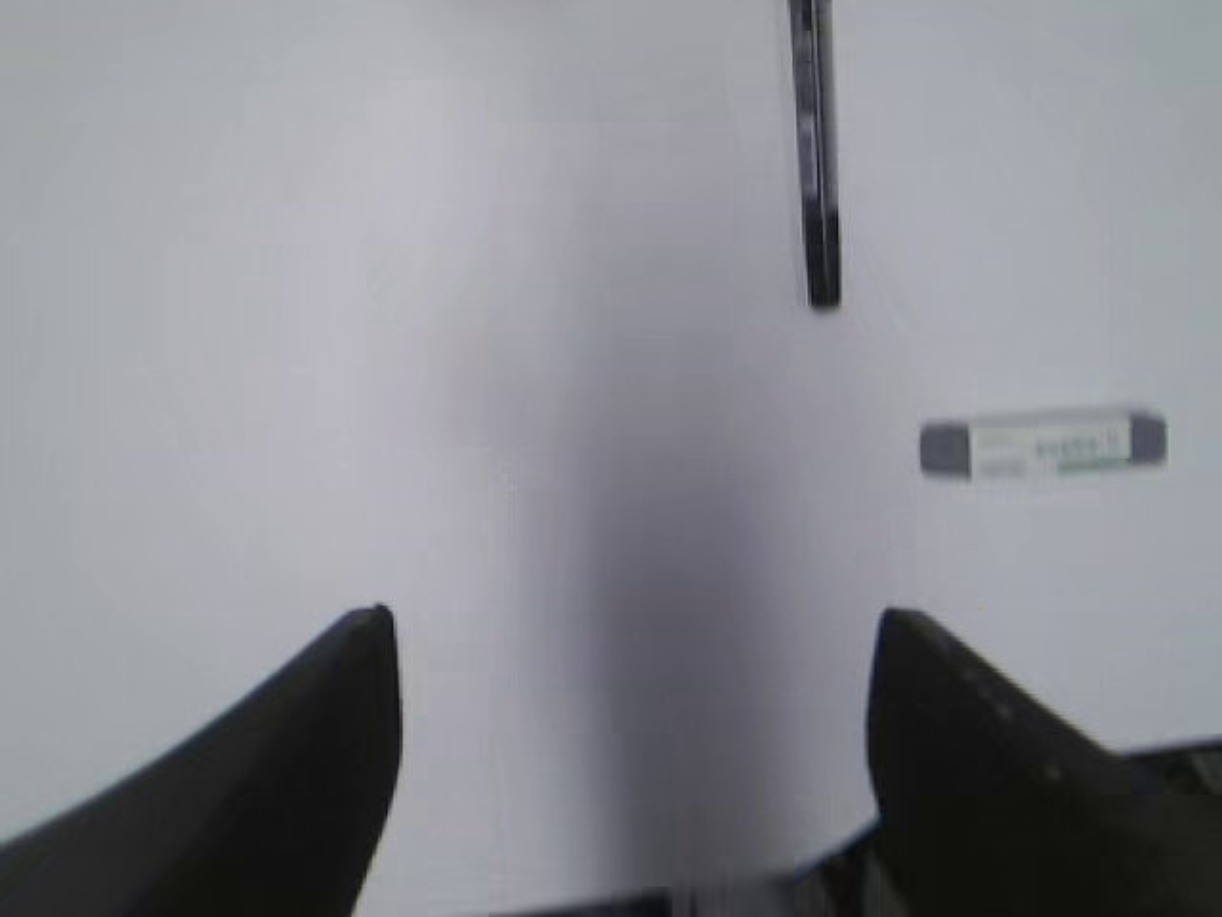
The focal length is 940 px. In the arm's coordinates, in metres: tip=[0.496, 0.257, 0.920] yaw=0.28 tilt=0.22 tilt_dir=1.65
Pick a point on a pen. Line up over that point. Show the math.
Pen: at (823, 153)
Spot straight below the gripper: (600, 472)
Offset right in the picture: about 0.057 m
Offset up in the picture: about 0.087 m
Picture right, in the arm's axes = (cos(yaw), sin(yaw)) = (cos(0.28), sin(0.28)) = (0.961, 0.276)
Picture up, in the arm's axes = (-sin(yaw), cos(yaw)) = (-0.276, 0.961)
Move = offset right * picture right + offset up * picture up = 0.057 * (0.961, 0.276) + 0.087 * (-0.276, 0.961) = (0.031, 0.099) m
Target = tip + move = (0.496, 0.257) + (0.031, 0.099) = (0.527, 0.356) m
Distance to move = sqrt(0.031^2 + 0.099^2) = 0.104 m
Lined up before the move (within 0.02 m)? 0.104 >= 0.02, so no
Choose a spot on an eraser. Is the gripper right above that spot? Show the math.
Eraser: at (1039, 442)
Spot straight below the gripper: (600, 472)
Offset right in the picture: about 0.120 m
Offset up in the picture: about 0.010 m
Picture right, in the arm's axes = (cos(yaw), sin(yaw)) = (cos(0.28), sin(0.28)) = (0.961, 0.276)
Picture up, in the arm's axes = (-sin(yaw), cos(yaw)) = (-0.276, 0.961)
Move = offset right * picture right + offset up * picture up = 0.120 * (0.961, 0.276) + 0.010 * (-0.276, 0.961) = (0.113, 0.043) m
Target = tip + move = (0.496, 0.257) + (0.113, 0.043) = (0.609, 0.300) m
Distance to move = sqrt(0.113^2 + 0.043^2) = 0.121 m
Lined up (within 0.02 m)? 0.121 >= 0.02, so no
